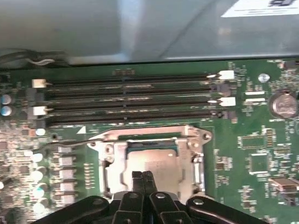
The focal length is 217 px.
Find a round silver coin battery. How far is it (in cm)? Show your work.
Location: (283, 104)
Edges: (284, 93), (284, 118)
Apparent span = 118 - 93 = 25 px
Actual span ≈ 2.0 cm
Depth = focal length × actual span / apparent span = 217 × 2.0 / 25 = 17.4 cm
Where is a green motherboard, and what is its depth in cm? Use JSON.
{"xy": [249, 142], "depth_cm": 18.3}
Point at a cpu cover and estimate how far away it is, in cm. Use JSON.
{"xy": [112, 170], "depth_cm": 17.3}
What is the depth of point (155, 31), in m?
0.101
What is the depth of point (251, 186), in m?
0.183
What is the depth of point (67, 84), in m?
0.178
